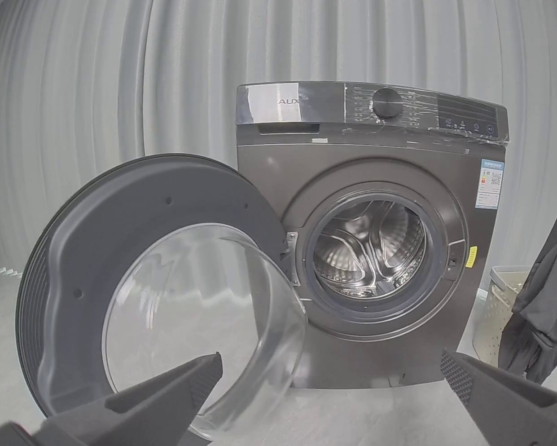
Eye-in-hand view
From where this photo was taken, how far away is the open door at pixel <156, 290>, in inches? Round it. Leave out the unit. 10
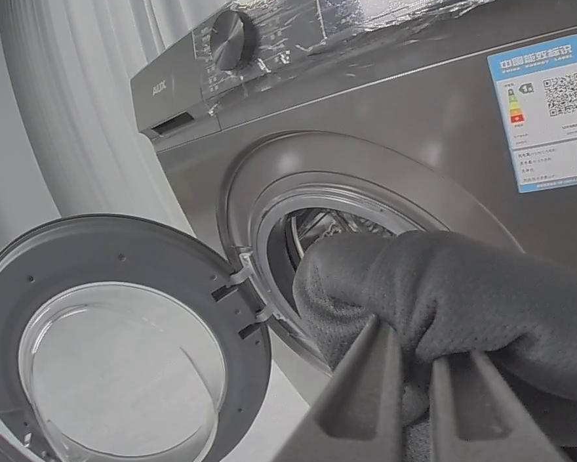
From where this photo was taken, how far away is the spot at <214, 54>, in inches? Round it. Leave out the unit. 13
